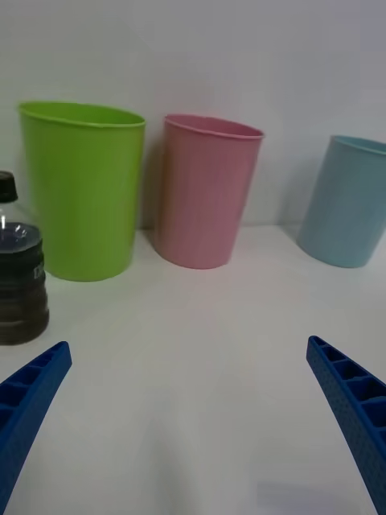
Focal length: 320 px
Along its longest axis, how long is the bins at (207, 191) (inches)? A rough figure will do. It's 11 inches long.
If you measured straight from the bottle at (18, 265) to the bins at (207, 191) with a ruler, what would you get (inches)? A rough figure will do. Around 11 inches, point to point.
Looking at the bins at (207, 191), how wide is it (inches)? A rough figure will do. About 6 inches.
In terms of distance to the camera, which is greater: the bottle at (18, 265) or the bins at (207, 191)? the bins
